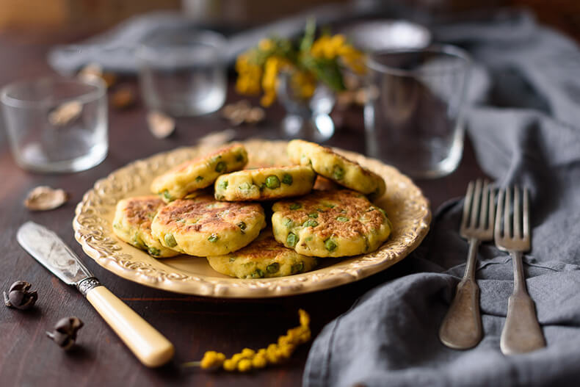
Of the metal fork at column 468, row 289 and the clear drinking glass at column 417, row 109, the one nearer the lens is the metal fork.
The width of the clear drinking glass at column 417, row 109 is 0.085 m.
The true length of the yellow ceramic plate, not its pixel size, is 0.235 m.
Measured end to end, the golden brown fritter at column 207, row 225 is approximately 0.074 m.
